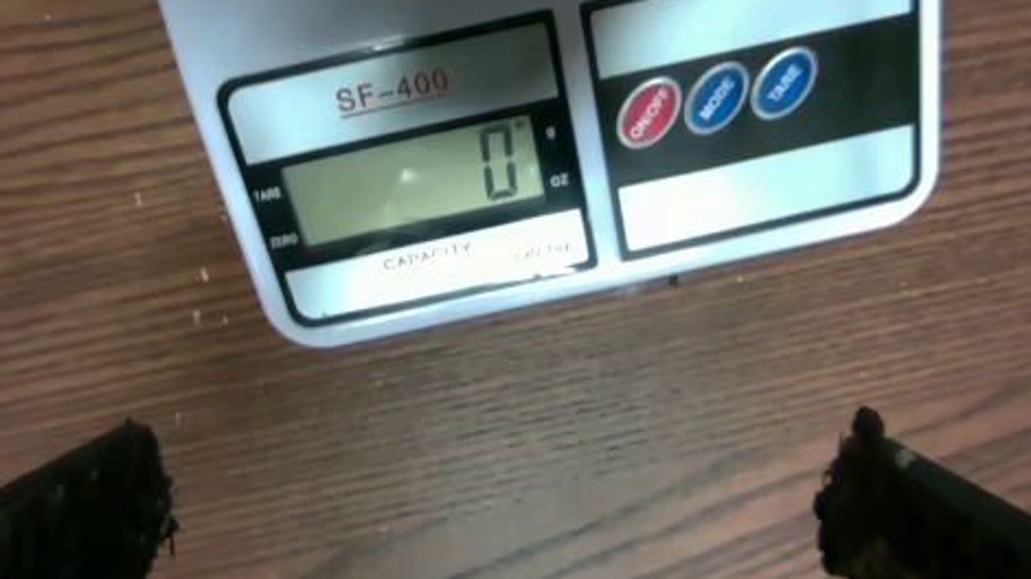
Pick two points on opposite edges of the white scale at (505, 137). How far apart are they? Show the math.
Actual size: about 15.3 cm
Edges: (202, 137), (938, 67)
Apparent size = sqrt((938 - 202)^2 + (137 - 67)^2) = 739 px
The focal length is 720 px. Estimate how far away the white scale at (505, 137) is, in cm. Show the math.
Depth = focal length * actual size / apparent size = 720 * 15.3 / 739 = 14.9 cm
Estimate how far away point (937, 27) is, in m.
0.15
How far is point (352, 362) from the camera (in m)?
0.17
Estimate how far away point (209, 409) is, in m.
0.18
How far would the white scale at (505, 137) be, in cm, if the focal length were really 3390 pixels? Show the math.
Depth = focal length * actual size / apparent size = 3390 * 15.3 / 739 = 70.2 cm
